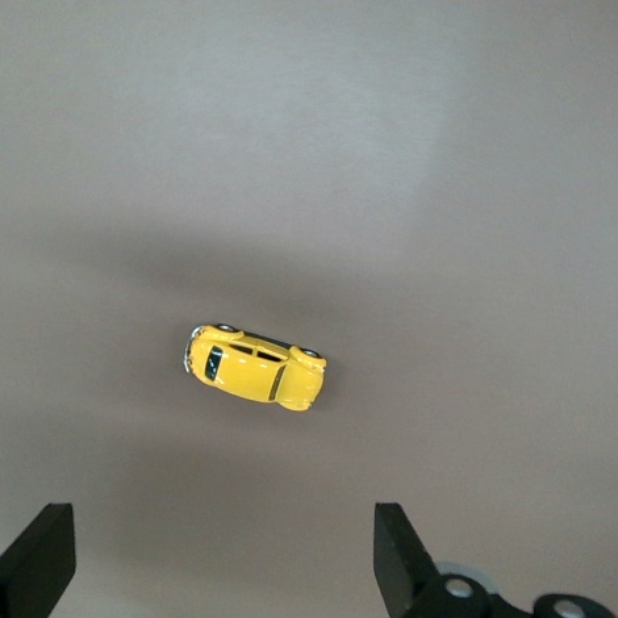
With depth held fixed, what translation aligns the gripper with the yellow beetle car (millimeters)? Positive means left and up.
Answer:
(-8, 10)
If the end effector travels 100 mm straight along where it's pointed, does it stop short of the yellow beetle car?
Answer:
yes
